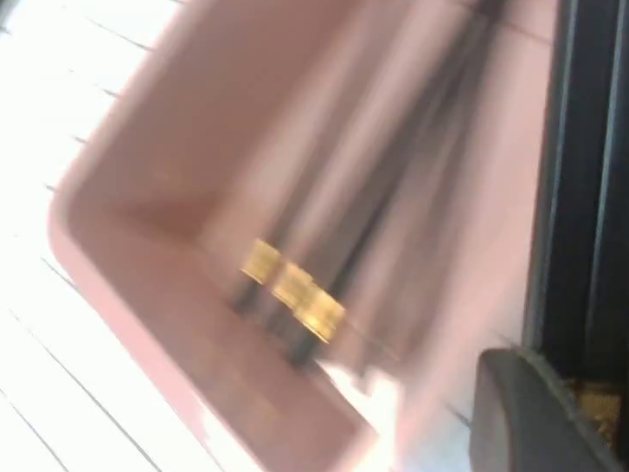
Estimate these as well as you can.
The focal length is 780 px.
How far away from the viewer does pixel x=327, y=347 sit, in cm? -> The camera is 42.3 cm from pixel x=327, y=347.
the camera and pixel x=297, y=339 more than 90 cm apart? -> No
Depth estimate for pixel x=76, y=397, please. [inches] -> Depth: 19.6 in.
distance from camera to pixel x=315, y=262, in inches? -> Depth: 17.5 in.
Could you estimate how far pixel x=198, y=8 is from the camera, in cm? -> Pixel x=198, y=8 sits about 42.6 cm away.
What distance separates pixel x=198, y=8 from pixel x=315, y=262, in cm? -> Roughly 15.5 cm.
